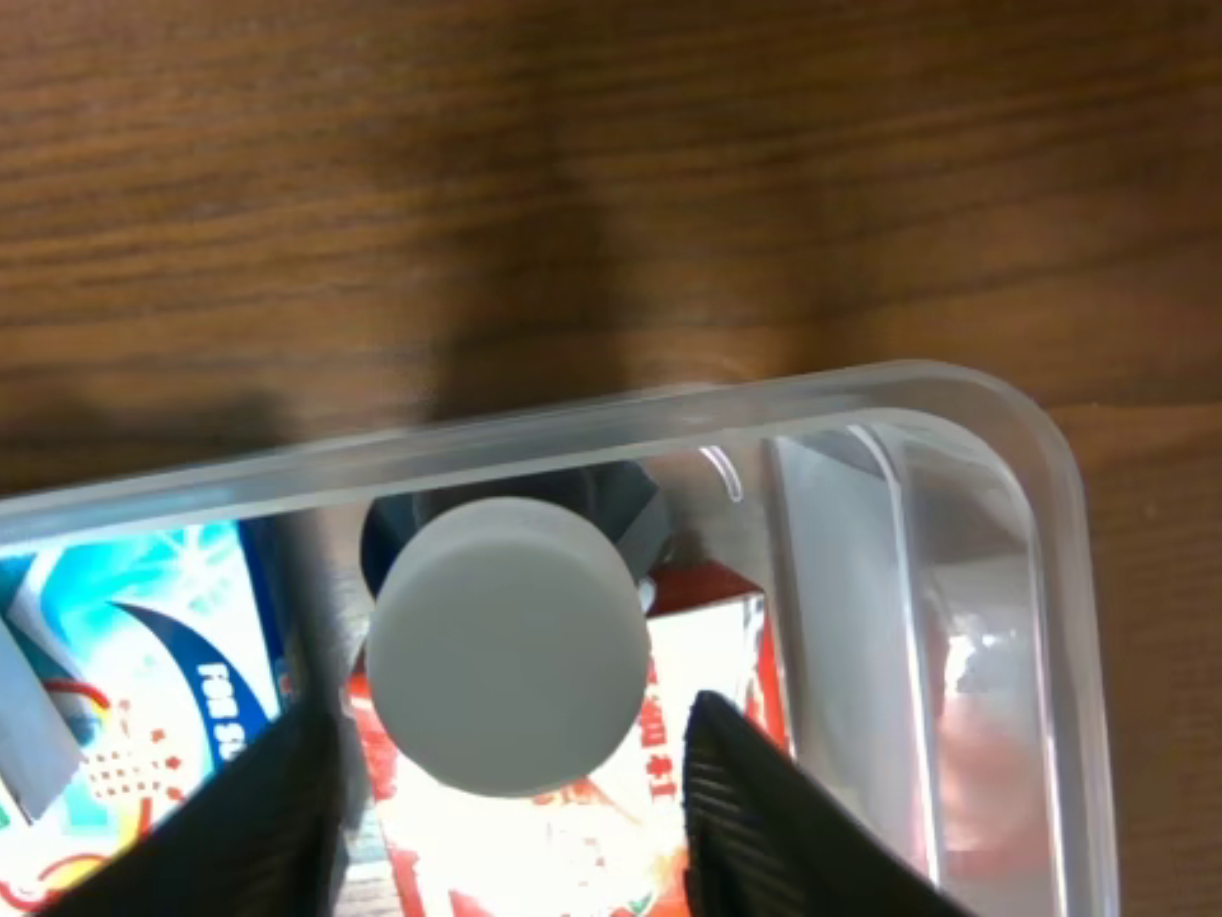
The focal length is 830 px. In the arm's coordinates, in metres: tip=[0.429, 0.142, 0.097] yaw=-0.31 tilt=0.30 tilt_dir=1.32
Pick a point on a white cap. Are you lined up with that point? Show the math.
White cap: at (510, 638)
Going straight down, the gripper lands at: (510, 758)
Offset right in the image ≈ 0.000 m
Offset up in the image ≈ 0.016 m
Image right, in the arm's axes = (cos(yaw), sin(yaw)) = (cos(-0.31), sin(-0.31)) = (0.952, -0.305)
Image up, in the arm's axes = (-sin(yaw), cos(yaw)) = (0.305, 0.952)
Move = offset right · image right + offset up · image up = 0.000 · (0.952, -0.305) + 0.016 · (0.305, 0.952) = (0.005, 0.015) m
Target = tip + move = (0.429, 0.142) + (0.005, 0.015) = (0.434, 0.157) m
Distance to move = √(0.005² + 0.015²) = 0.016 m
Lined up (within 0.02 m)? 0.016 < 0.02, so yes
